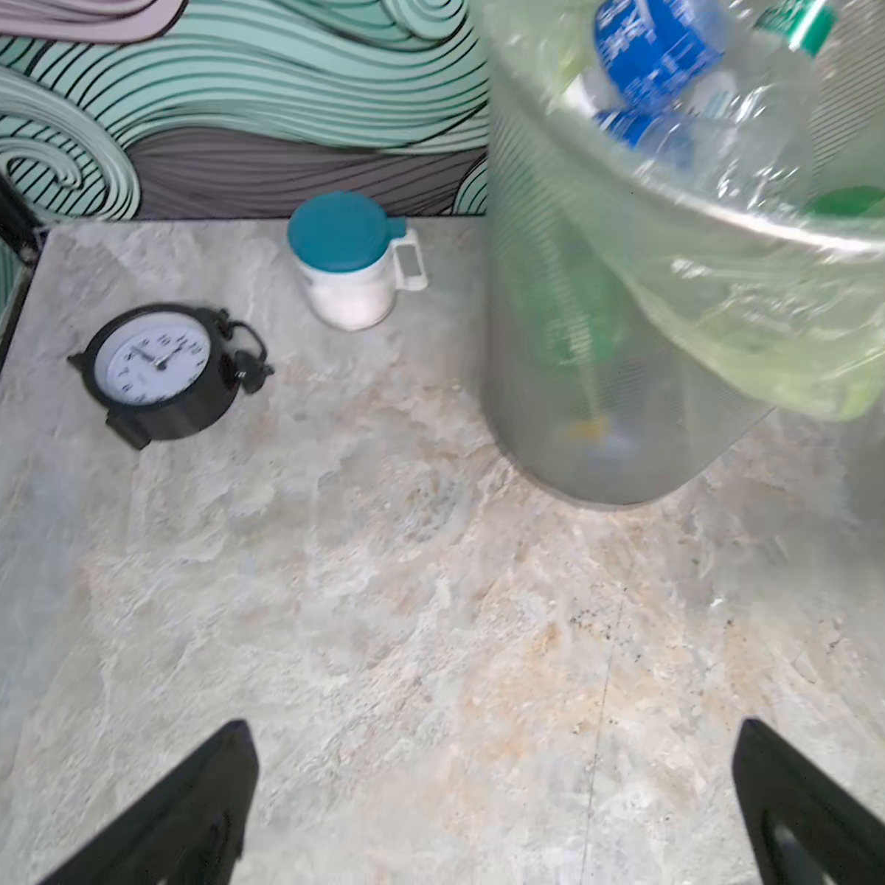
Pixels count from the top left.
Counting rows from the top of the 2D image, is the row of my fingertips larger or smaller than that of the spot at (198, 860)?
The row number is smaller for the fingertips.

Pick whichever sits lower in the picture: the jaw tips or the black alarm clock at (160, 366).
In the picture, the jaw tips appear lower than the black alarm clock at (160, 366).

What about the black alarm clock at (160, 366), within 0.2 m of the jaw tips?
No

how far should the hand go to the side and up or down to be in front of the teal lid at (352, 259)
0.112 m to the left and 0.038 m up should do it.

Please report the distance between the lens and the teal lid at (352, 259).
Close to 0.408 m.

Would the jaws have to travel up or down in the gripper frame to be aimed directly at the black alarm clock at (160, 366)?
To aim directly at the black alarm clock at (160, 366), the end effector must shift, in its own frame, down.

